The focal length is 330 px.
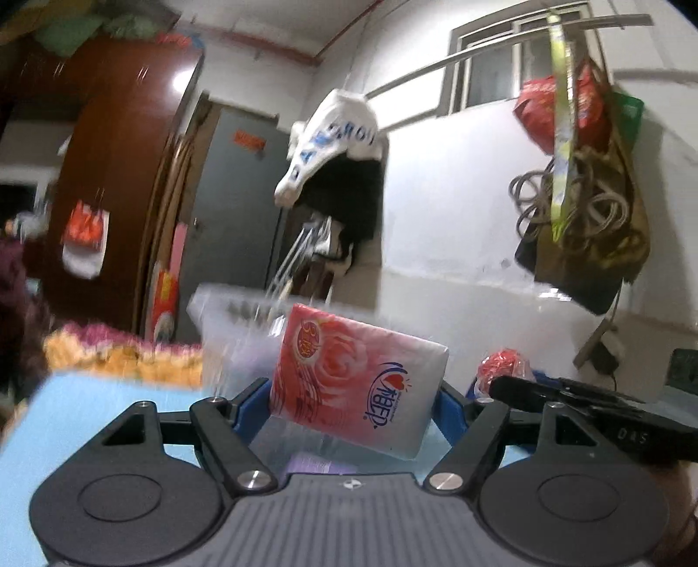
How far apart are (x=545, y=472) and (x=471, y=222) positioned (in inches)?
42.06

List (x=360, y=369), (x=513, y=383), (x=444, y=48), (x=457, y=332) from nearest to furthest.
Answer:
(x=360, y=369), (x=513, y=383), (x=457, y=332), (x=444, y=48)

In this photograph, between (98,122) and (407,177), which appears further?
(98,122)

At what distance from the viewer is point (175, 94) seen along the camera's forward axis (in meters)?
1.717

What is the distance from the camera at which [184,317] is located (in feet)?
7.918

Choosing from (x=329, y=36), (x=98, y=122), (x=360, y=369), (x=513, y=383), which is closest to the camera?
(x=360, y=369)

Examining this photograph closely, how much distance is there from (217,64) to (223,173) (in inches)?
47.24

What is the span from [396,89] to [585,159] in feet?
4.384

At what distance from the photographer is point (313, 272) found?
181.9 centimetres

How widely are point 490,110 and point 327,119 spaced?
0.655 m

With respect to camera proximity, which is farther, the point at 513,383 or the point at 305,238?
the point at 305,238

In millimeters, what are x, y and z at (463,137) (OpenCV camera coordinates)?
(432, -653, 1048)

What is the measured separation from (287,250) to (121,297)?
1361 mm

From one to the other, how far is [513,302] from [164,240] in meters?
2.425

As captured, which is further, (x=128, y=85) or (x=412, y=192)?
(x=128, y=85)

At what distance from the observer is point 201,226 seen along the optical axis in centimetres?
237.5

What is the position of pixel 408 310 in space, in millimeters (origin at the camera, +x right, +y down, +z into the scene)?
(227, 2, 1210)

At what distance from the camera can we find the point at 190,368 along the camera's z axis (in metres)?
0.967

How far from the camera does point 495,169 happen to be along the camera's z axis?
921 mm

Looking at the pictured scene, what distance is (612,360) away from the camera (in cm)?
54.3

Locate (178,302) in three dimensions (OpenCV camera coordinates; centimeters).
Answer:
(-137.6, -6.0, 238.0)

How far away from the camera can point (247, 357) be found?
220 mm

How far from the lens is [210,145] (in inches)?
88.09
